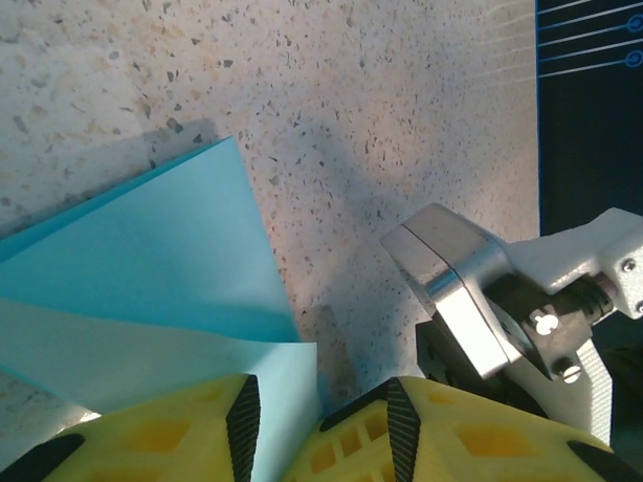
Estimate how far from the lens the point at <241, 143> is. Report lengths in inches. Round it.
5 in.

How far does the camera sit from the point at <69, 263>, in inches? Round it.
3 in.

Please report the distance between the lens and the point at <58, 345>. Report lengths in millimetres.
84 mm.

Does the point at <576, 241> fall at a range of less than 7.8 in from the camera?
Yes.

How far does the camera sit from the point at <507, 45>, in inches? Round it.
14 in.

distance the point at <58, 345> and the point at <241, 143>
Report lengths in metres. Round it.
0.07 m.

